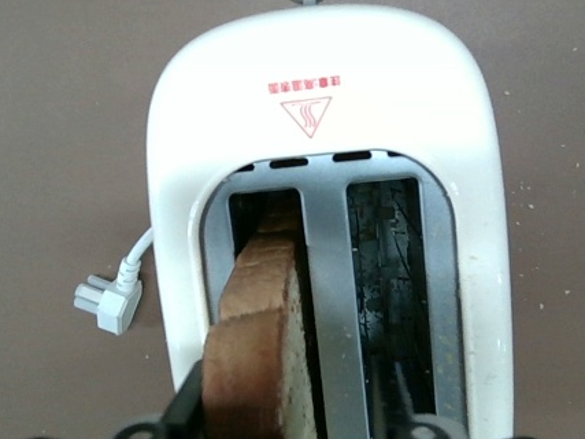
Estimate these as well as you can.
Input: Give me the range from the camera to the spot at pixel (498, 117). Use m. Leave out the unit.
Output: 0.326
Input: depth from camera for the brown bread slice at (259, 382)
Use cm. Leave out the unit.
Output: 13.1
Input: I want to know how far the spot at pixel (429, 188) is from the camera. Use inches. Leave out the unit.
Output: 7.1
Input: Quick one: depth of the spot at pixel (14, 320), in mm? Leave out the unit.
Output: 386
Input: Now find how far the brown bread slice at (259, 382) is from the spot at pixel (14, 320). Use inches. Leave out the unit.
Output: 12.5
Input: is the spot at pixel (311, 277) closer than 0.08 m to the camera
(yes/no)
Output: No
